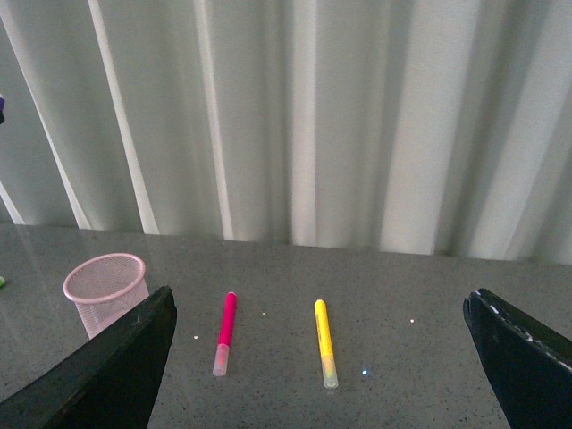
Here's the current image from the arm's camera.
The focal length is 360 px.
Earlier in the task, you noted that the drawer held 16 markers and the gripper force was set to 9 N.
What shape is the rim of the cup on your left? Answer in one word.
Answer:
Round
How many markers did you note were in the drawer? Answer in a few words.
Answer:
16 markers
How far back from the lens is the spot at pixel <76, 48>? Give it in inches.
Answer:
22.4
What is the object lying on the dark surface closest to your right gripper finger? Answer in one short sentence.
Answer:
It is a yellow marker pen with a pale end.
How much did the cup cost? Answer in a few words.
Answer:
Can't tell from the photo.
